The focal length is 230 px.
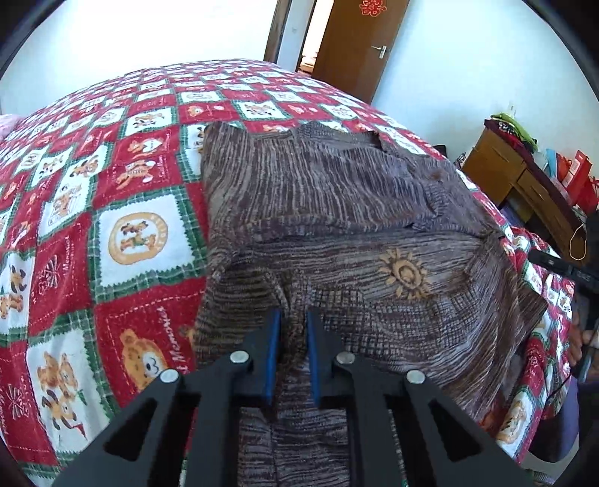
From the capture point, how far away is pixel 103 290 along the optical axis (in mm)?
112

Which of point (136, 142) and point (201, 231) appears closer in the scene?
point (201, 231)

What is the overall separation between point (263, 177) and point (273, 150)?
6.7cm

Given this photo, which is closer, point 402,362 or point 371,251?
point 402,362

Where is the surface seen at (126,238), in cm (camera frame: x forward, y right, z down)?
(13.9, -12.4, -1.2)

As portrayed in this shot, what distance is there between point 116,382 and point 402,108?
7.688ft

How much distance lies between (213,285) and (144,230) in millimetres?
77

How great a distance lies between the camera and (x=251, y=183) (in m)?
0.194

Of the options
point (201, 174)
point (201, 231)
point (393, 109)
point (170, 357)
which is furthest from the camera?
point (393, 109)

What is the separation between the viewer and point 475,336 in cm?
15.1

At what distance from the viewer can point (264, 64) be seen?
78.2cm

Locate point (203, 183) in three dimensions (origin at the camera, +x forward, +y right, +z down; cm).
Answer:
(18.8, -8.0, -6.4)

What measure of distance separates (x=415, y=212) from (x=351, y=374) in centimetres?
20.6

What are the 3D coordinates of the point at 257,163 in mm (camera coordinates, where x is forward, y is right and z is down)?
(224, -38, -95)

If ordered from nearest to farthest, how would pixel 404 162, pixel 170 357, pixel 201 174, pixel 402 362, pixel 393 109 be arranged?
1. pixel 170 357
2. pixel 402 362
3. pixel 201 174
4. pixel 404 162
5. pixel 393 109

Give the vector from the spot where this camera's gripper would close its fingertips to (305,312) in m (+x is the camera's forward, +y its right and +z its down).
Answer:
(0.007, 0.008, 0.000)

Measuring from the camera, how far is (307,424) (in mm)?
100

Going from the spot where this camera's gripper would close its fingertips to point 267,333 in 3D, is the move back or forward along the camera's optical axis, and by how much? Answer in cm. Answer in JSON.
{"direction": "back", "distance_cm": 3.7}

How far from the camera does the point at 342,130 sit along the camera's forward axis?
360 millimetres

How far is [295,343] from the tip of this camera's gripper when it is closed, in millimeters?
17

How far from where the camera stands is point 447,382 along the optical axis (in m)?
0.123

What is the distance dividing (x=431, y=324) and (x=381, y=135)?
1.264ft

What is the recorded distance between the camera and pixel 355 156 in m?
0.272

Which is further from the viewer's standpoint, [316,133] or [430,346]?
[316,133]

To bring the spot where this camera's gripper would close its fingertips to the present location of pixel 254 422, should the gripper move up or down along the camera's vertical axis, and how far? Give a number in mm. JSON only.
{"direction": "down", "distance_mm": 52}

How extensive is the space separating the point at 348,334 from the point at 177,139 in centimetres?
28.1

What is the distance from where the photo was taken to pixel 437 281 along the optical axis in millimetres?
183
